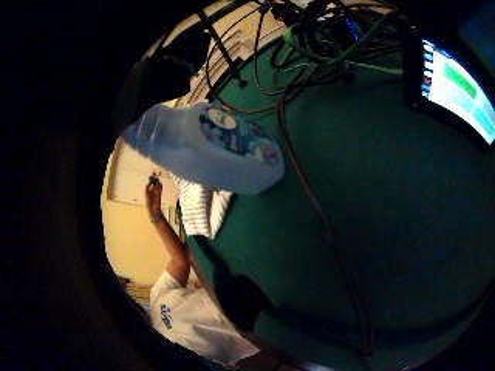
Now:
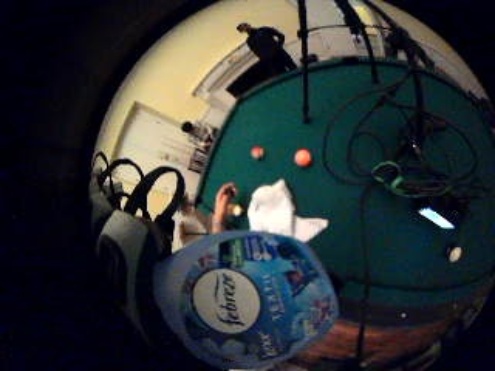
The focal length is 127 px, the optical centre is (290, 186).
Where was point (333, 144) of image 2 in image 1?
[259, 85]
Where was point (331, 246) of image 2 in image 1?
[241, 219]
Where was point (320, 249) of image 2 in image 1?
[231, 225]
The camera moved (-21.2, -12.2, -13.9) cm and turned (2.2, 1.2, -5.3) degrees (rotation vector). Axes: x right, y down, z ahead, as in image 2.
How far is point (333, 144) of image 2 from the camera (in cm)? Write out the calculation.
Match in image 1: (259, 85)
Lens distortion: too large to triangulate
Depth by eye: about 41.0 cm
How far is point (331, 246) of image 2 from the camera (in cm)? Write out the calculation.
Match in image 1: (241, 219)
Lens distortion: too large to triangulate
Depth by eye: about 33.3 cm
